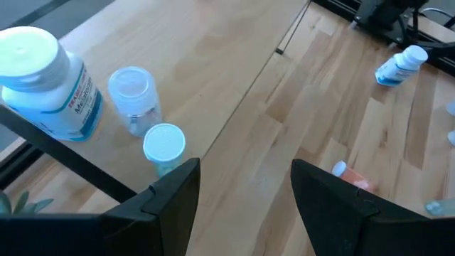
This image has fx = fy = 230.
- If someone denied that the pink bottle at <342, 171> is nearer the camera than the white cap at <165, 142>, would they be right or wrong?
- right
- Would the pink bottle at <342, 171> need a longer hook than the white cap at <165, 142> to pull it in to the camera?
- yes
- In a copy of this image mirrored top-to-bottom, is the pink bottle at <342, 171> to the right or left of the white cap at <165, 142>?
- right
- If someone blew on the pink bottle at <342, 171> from the side facing the middle of the photo, which way would it drift in the image, right or left?
- right
